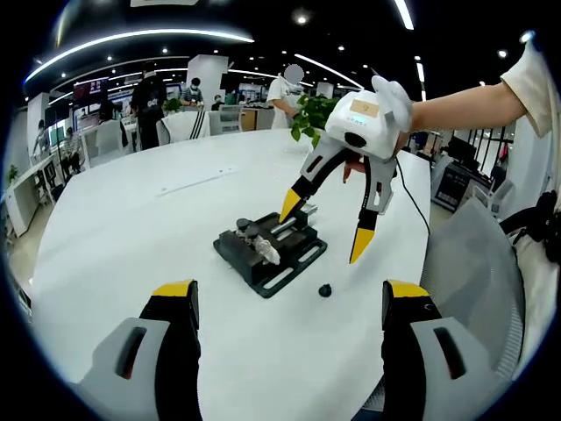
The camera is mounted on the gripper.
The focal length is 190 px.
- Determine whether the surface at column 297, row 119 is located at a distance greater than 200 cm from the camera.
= no
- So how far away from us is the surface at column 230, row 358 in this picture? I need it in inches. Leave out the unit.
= 6
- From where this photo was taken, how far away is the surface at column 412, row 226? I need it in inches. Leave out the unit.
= 16
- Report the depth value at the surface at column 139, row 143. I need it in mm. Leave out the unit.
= 1631
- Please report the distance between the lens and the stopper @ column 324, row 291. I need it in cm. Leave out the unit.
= 23
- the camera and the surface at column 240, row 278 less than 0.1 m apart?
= no
